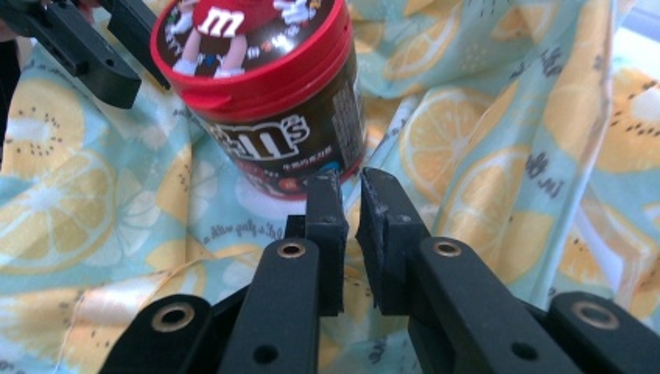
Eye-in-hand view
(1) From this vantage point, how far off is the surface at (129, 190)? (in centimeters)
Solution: Maybe 14.1 centimeters.
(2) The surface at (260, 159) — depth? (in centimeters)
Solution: I'd say 12.6 centimeters.
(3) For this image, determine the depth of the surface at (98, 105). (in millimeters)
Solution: Looks like 158 millimeters.
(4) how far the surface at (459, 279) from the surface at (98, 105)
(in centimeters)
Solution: About 17.3 centimeters apart.
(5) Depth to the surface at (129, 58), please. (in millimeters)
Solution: 171 millimeters from the camera.
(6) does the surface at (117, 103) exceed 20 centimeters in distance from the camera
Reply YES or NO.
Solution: NO.
